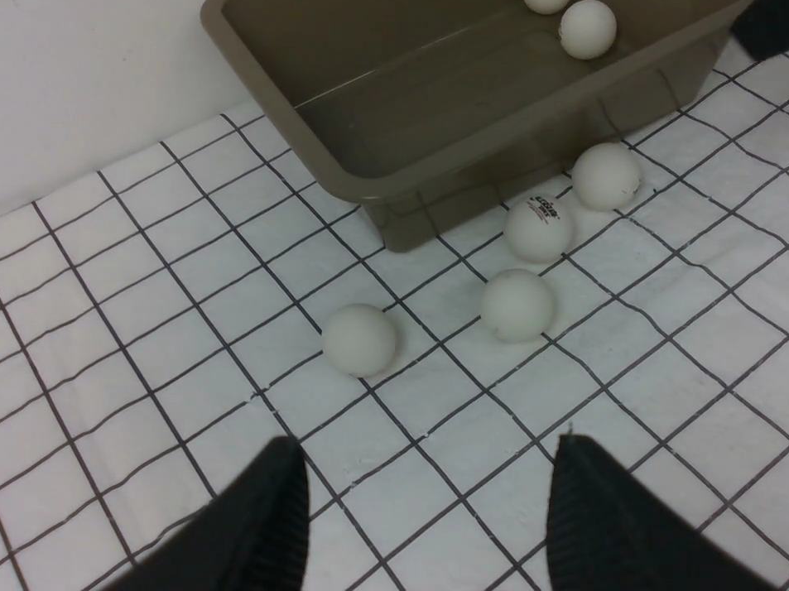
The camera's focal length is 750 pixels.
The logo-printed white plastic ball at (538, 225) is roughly 4.0 centimeters across.
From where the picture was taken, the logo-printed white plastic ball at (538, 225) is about 42.2 centimeters away.
